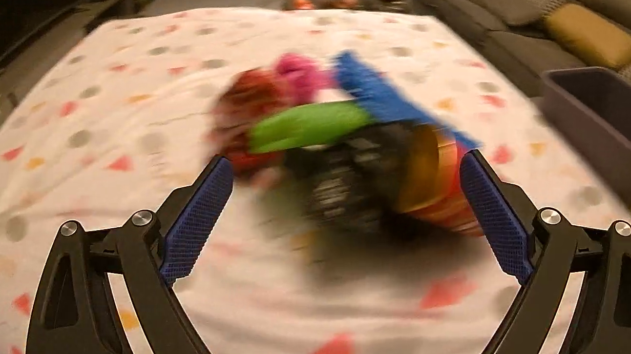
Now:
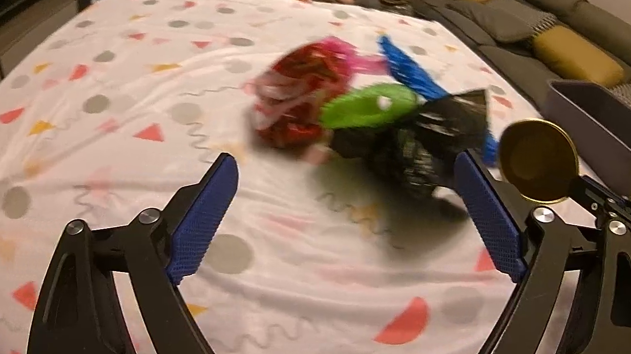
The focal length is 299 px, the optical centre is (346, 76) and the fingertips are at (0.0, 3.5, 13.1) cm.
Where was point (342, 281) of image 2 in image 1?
[268, 309]
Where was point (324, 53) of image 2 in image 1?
[264, 80]
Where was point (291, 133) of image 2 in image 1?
[236, 161]
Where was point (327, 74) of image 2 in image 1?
[271, 99]
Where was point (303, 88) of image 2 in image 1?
[246, 114]
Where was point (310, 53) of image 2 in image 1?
[247, 81]
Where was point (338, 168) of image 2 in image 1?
[287, 194]
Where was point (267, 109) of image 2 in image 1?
[216, 137]
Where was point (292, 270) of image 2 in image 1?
[224, 294]
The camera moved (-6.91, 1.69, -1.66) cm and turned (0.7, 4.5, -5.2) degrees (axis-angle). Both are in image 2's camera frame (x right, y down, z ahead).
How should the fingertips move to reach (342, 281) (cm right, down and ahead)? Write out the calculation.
Match in image 1: (268, 309)
Lens distortion: too large to triangulate
Depth ≈ 14.8 cm
Right of the camera ≈ -0.2 cm
Down from the camera ≈ 12.3 cm
From the fingertips = (right, down, depth) − fingertips = (-0.2, 12.3, 14.8) − (0.0, 3.5, 13.1) = (-0.2, 8.8, 1.7) cm
Between the fingers? no
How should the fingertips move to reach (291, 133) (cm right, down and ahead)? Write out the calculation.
Match in image 1: (236, 161)
Lens distortion: too large to triangulate
Depth ≈ 23.0 cm
Right of the camera = (x − centre x) × depth / focal length = (291 − 346) × 23.0 / 299 = -4.2 cm
Down from the camera = (y − centre y) × depth / focal length = (133 − 76) × 23.0 / 299 = 4.4 cm
From the fingertips = (right, down, depth) − fingertips = (-4.2, 4.4, 23.0) − (0.0, 3.5, 13.1) = (-4.2, 0.9, 9.9) cm
Between the fingers? no
